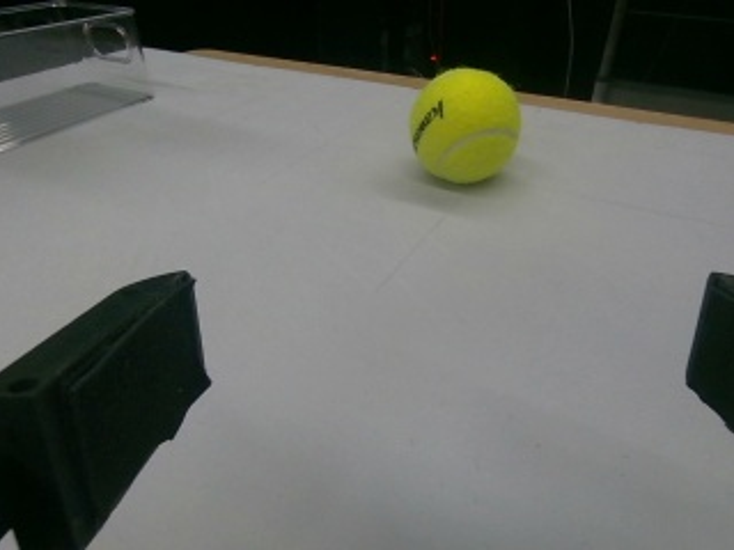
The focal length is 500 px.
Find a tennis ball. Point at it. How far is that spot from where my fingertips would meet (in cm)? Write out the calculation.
Where the fingertips would meet: at (441, 313), depth ≈ 11.2 cm
Tennis ball: at (466, 118), depth ≈ 26.4 cm
Ahead = object depth - fingertip depth = 26.4 - 11.2 = 15.2 cm
Right of the fingertips ≈ 2.6 cm
Down from the fingertips ≈ -9.2 cm
Distance = √(ahead² + right² + down²) = √(15.2² + 2.6² + (-9.2)²) = 18.0 cm
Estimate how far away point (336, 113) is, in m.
0.41
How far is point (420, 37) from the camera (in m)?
1.80
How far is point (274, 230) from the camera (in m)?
0.27
